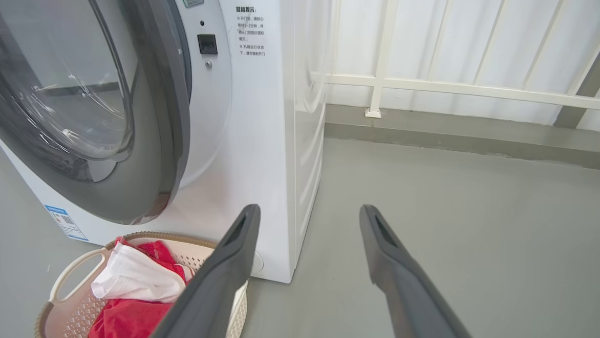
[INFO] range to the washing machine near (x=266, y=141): 35 cm
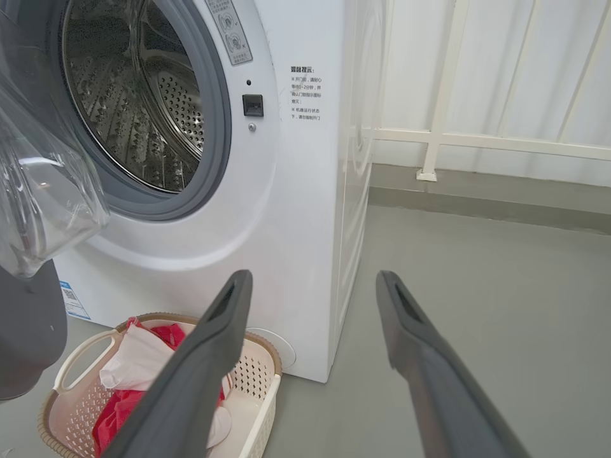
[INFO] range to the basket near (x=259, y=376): 51 cm
